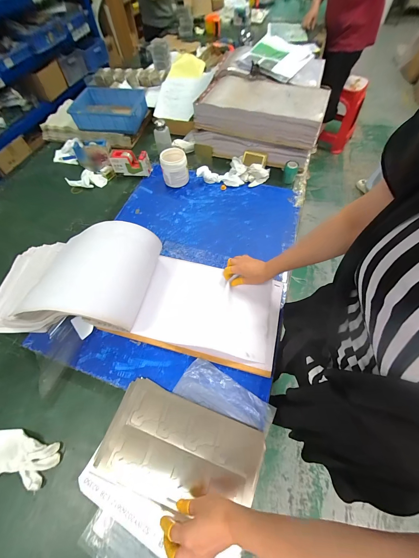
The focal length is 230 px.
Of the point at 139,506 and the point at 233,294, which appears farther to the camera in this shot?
the point at 233,294

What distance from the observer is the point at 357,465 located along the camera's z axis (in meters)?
0.340

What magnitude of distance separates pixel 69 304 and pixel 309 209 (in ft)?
5.881

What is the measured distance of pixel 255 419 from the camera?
1.624 feet

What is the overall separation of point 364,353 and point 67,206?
99.5cm

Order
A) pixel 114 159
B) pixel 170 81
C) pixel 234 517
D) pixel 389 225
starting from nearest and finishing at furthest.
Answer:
pixel 389 225, pixel 234 517, pixel 114 159, pixel 170 81

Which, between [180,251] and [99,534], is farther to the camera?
[180,251]

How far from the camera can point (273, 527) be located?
299 mm

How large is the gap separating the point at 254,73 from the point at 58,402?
131.3cm

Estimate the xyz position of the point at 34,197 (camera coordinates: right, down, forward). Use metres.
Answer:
(-0.670, -0.311, 0.866)

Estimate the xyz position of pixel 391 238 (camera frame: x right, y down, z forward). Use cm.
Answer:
(16.3, -3.6, 20.2)

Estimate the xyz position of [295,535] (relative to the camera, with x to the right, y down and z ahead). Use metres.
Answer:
(0.107, 0.317, 0.280)

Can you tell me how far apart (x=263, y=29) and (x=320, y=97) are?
154.3 centimetres

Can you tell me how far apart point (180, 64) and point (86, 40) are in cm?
124.8

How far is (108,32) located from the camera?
1.879m

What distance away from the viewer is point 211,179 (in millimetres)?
881

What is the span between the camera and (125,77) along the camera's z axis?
104.6 cm

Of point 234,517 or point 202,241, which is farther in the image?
point 202,241

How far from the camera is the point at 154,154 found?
98.8 cm

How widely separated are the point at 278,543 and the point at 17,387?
609 millimetres

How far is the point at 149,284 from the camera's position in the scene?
0.643 metres

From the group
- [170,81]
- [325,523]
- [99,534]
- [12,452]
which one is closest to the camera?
[325,523]

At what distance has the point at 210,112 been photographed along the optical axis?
0.829 m
